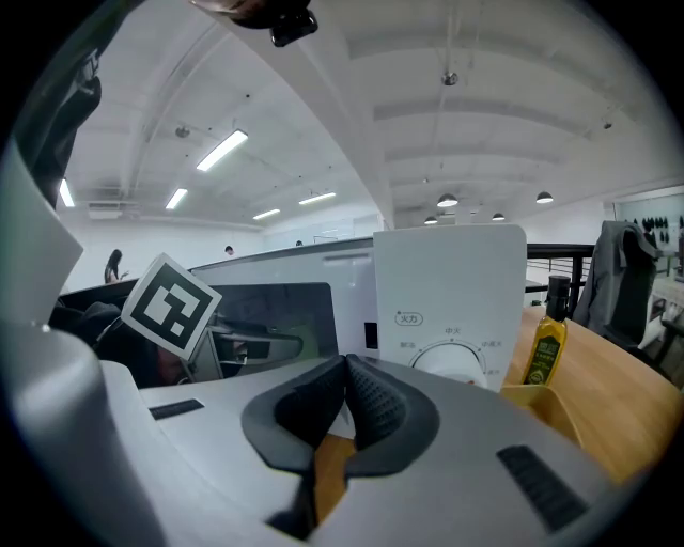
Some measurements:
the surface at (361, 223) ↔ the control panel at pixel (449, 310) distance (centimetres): 632
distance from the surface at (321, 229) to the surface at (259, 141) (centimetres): 379
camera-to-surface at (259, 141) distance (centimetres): 278
